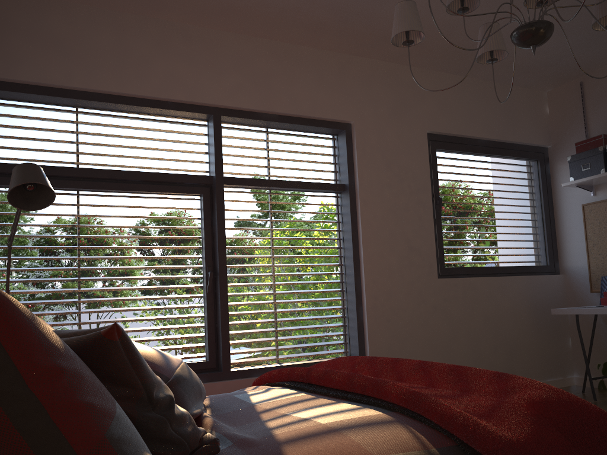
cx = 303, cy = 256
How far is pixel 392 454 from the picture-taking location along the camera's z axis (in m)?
1.31

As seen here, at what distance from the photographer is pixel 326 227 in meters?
4.22

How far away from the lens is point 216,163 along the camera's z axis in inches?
147

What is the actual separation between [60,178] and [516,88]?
419 cm

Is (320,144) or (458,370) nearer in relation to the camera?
(458,370)

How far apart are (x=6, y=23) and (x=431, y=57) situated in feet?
10.3

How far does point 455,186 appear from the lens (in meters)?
4.74

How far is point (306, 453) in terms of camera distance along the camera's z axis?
1298 mm

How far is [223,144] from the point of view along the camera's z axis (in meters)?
3.91

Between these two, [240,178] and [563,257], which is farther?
[563,257]

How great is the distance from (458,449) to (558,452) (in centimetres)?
25

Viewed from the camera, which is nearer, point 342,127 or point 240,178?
point 240,178

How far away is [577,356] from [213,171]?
3.83 meters

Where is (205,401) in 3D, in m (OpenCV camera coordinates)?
(-0.41, 0.61, 2.22)

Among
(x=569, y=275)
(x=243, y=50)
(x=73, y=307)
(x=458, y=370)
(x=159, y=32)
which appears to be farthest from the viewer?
(x=569, y=275)

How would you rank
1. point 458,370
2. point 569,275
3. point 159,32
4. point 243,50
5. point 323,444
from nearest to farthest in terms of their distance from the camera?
point 323,444, point 458,370, point 159,32, point 243,50, point 569,275

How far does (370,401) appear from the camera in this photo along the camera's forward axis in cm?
178

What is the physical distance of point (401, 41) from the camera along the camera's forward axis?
258 cm

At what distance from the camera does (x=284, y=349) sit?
3.96 meters

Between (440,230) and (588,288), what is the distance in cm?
160

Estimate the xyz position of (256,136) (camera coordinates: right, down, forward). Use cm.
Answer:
(-36, -92, 404)

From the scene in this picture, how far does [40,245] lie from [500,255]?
3.83m

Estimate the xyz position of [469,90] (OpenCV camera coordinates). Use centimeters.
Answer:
(152, -152, 483)
